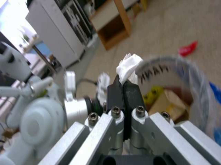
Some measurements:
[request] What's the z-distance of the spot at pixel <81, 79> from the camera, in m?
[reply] Around 1.711 metres.
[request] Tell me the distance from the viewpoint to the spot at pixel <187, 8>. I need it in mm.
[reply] Around 1097 millimetres.
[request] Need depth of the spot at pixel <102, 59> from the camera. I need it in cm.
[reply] Around 164.5 centimetres.
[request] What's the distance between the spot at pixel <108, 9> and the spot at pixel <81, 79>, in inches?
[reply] Around 33.2 inches.
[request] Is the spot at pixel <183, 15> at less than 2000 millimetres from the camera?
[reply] Yes.
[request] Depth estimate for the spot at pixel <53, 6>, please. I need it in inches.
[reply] Around 77.4 inches.
